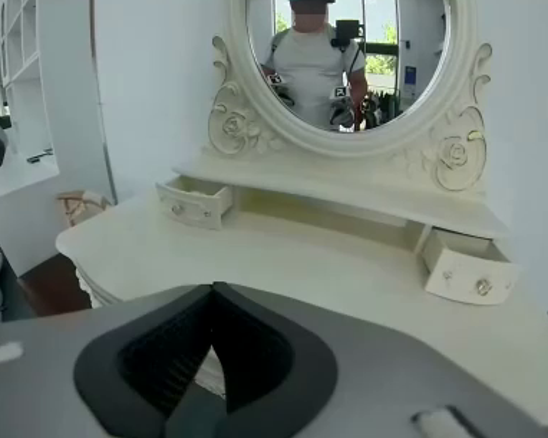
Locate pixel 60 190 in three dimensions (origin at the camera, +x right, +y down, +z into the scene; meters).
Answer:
(-0.929, -0.097, 0.658)

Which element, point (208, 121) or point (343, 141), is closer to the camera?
point (343, 141)

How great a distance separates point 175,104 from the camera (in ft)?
1.923

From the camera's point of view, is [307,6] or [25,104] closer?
[307,6]

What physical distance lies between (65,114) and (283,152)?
0.928 metres

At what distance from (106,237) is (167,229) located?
132 millimetres

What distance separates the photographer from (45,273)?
0.593 m

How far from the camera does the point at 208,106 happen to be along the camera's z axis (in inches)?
21.71

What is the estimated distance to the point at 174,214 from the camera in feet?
1.453

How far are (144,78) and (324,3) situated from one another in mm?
634

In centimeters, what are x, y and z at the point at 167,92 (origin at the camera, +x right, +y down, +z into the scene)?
(-33.8, -41.7, 57.5)

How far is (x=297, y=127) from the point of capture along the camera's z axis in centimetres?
48.1

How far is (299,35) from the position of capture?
0.410 meters

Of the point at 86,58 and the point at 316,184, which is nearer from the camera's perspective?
the point at 316,184

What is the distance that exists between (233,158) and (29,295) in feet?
3.118

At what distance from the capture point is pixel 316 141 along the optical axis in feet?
1.581

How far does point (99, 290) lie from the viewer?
0.267 metres

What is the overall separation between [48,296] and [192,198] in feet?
2.471

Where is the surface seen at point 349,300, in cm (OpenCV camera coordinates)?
(11.5, 12.2, 32.8)

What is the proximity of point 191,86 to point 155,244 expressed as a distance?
479 millimetres

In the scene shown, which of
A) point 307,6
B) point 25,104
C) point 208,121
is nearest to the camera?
point 307,6

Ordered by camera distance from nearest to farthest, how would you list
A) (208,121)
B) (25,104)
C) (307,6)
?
(307,6), (208,121), (25,104)

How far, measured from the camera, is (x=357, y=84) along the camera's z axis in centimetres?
44.1
